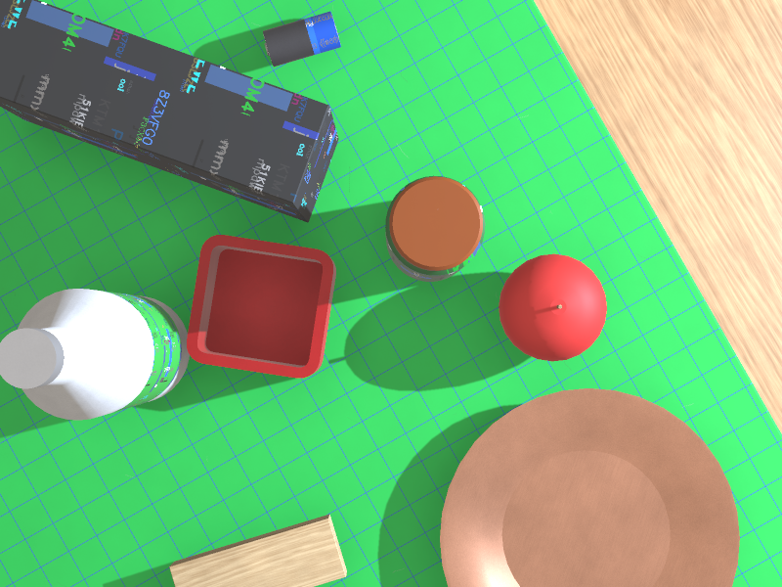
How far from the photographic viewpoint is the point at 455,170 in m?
0.998

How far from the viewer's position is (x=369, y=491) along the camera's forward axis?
0.993 meters

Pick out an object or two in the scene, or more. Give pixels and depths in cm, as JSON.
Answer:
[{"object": "block", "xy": [269, 560], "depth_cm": 96.8}, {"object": "box", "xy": [164, 108], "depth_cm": 84.7}]

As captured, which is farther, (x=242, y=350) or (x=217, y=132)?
(x=242, y=350)

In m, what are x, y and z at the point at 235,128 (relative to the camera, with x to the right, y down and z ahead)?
(-0.094, -0.099, 0.846)

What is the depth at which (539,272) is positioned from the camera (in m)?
0.937

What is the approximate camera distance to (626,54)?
6.092 ft

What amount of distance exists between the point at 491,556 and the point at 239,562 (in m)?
0.175

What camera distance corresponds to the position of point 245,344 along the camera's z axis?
99.2 centimetres

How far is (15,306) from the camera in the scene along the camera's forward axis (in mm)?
996

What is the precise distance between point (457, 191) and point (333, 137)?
0.438 ft

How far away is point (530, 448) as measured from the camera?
38.74 inches

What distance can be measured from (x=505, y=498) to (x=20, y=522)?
344 millimetres

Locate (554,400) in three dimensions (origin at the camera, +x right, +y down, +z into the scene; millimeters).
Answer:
(114, 74, 973)

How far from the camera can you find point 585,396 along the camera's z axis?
97.3 cm

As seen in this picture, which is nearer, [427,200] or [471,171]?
[427,200]

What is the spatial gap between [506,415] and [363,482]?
11.4 cm
